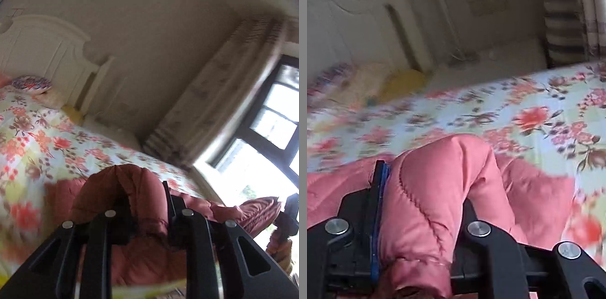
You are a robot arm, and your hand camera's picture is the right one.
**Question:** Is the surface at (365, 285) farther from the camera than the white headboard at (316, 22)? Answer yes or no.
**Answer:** No.

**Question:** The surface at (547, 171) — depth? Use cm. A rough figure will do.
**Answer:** 45 cm.

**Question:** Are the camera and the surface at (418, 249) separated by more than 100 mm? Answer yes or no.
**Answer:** No.

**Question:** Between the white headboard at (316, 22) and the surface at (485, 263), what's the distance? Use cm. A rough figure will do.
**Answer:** 165 cm.

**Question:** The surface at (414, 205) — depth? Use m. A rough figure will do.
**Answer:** 0.10 m.

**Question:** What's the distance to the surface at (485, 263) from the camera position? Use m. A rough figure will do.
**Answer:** 0.08 m.

